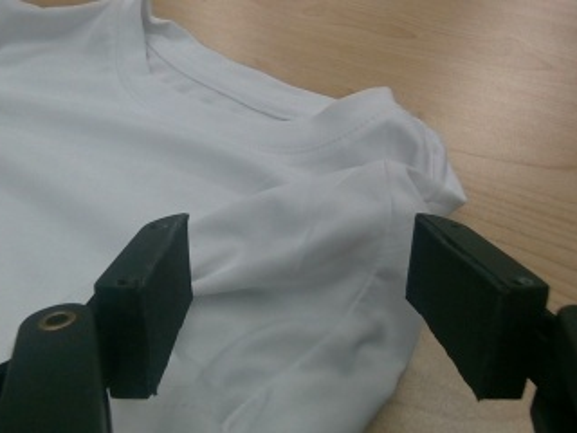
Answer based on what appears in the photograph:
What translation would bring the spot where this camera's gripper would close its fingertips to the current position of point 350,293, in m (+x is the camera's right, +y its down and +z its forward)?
(0.016, 0.017, 0.009)

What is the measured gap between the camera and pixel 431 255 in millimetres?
86

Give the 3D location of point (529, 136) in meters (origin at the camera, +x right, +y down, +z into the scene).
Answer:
(0.103, -0.035, 0.173)

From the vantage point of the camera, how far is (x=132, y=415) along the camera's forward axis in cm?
10.9

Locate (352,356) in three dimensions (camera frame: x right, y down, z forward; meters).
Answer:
(0.019, 0.041, 0.117)

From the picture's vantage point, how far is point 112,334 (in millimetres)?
65

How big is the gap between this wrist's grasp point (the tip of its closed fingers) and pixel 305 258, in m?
0.009

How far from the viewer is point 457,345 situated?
77mm

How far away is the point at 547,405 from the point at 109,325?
73mm

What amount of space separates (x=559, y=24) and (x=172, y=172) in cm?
22.1

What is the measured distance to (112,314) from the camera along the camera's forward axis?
0.064 m

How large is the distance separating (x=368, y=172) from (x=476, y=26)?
0.490 ft

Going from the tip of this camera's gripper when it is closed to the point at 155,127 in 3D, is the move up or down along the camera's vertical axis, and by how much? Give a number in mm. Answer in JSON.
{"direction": "up", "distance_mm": 46}

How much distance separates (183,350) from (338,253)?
0.184ft

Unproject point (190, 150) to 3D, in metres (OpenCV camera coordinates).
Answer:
(-0.042, -0.028, 0.165)

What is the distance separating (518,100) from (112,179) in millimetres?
184

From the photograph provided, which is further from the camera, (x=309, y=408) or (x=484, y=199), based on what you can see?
(x=484, y=199)

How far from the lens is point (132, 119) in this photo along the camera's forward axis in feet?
0.572

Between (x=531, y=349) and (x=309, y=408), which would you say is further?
(x=309, y=408)

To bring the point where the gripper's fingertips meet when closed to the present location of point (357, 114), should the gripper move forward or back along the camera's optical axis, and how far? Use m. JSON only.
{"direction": "forward", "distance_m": 0.046}

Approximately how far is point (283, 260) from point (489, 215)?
84mm

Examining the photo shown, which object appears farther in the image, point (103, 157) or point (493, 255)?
point (103, 157)

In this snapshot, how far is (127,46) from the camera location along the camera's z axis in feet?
0.667

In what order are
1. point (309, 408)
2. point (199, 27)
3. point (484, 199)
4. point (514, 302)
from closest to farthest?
point (514, 302) < point (309, 408) < point (484, 199) < point (199, 27)

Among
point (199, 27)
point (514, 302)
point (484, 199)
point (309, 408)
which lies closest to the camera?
point (514, 302)

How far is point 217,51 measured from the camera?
20.5 centimetres

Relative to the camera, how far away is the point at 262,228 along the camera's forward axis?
5.00 inches
